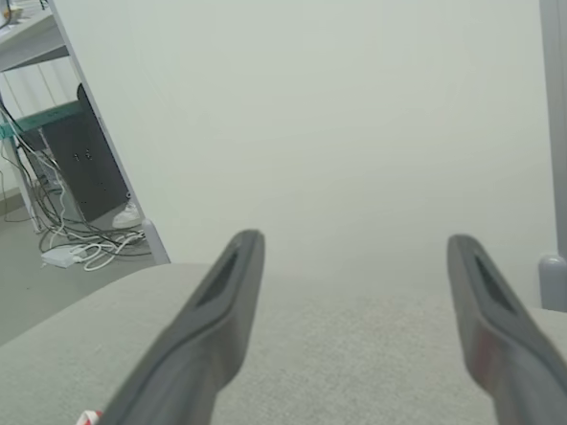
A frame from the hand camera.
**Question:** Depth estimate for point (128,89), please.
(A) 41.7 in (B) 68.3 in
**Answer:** A

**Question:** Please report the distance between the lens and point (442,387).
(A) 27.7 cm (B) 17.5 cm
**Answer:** A

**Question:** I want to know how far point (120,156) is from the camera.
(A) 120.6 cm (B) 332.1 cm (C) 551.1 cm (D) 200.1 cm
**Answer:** A

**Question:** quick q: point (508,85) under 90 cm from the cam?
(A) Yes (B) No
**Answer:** A

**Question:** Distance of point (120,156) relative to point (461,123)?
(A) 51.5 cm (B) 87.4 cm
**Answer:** B

